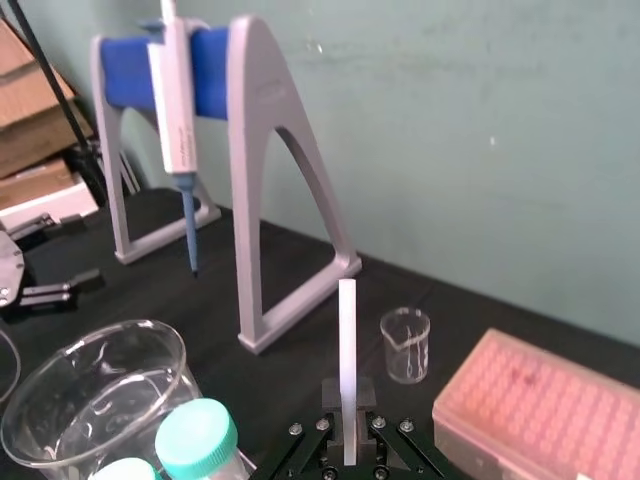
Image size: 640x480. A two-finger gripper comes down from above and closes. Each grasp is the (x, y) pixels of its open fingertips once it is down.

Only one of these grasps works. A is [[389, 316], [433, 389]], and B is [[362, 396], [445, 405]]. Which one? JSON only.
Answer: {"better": "A", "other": "misses"}

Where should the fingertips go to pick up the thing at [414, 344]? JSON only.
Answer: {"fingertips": [[369, 350], [443, 350]]}

